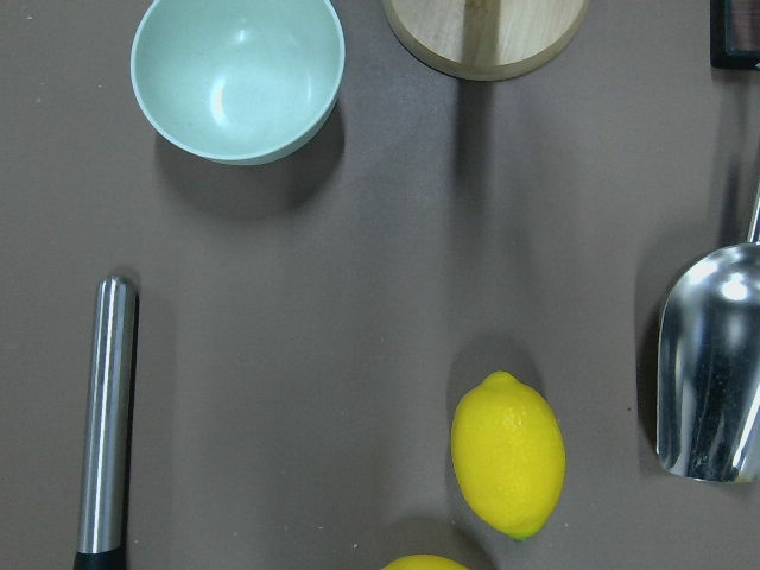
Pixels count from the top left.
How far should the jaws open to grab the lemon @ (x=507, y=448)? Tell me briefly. It measures about 6.8 cm.
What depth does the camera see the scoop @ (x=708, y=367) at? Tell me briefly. Its depth is about 34.4 cm.
